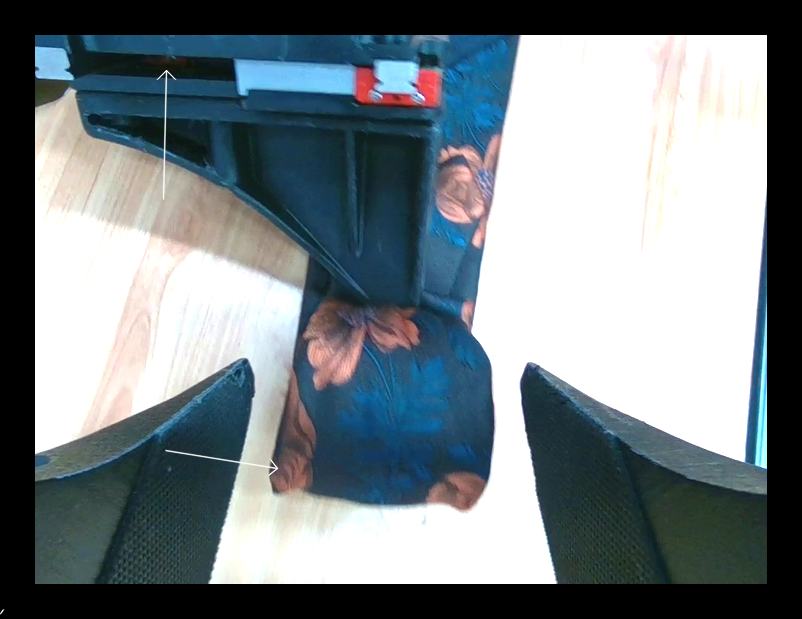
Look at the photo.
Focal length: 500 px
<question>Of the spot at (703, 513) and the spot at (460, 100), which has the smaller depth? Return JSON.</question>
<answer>{"estimate": "spot at (703, 513)"}</answer>
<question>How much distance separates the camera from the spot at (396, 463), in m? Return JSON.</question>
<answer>{"estimate_m": 0.172}</answer>
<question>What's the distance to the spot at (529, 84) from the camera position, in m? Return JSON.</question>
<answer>{"estimate_m": 0.236}</answer>
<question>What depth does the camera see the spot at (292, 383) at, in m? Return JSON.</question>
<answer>{"estimate_m": 0.178}</answer>
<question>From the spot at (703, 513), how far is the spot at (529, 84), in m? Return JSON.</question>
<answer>{"estimate_m": 0.219}</answer>
